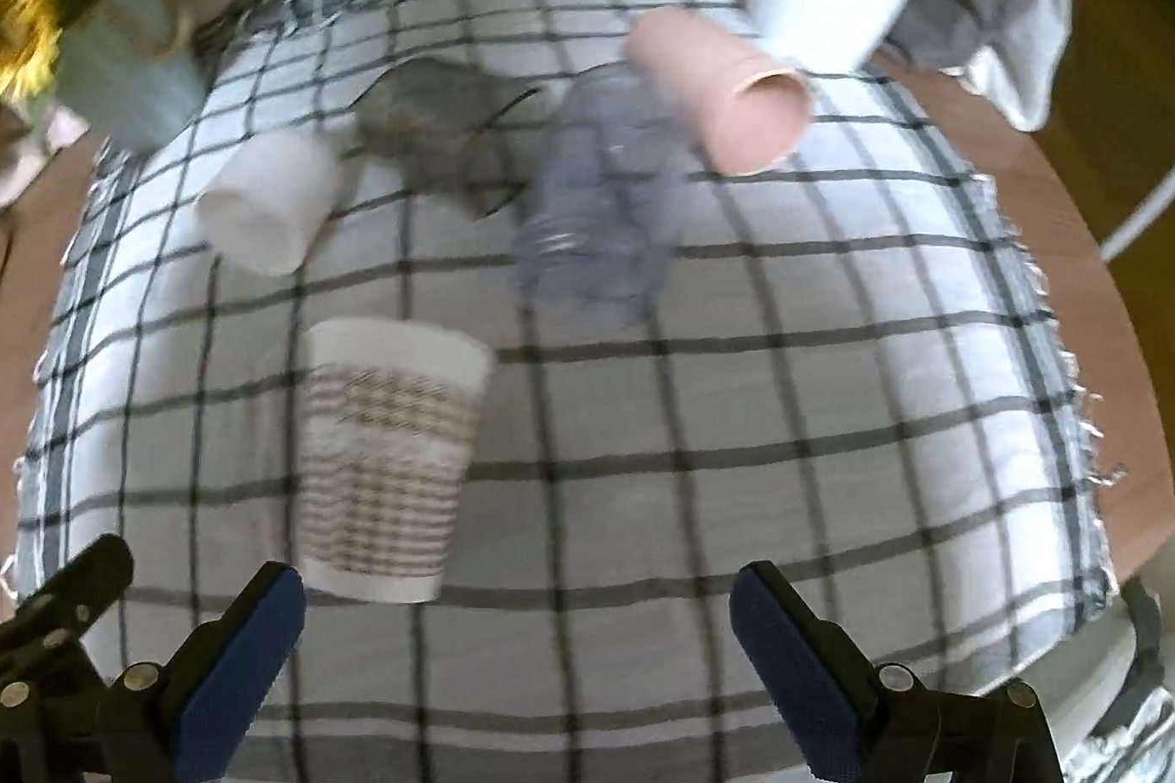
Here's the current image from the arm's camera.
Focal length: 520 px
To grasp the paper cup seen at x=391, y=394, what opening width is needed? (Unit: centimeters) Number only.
6.0
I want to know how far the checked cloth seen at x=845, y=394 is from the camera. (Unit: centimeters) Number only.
21.6
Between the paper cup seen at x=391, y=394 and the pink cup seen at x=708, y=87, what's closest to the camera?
paper cup
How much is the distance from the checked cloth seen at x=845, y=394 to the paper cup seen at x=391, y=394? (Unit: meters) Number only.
0.205
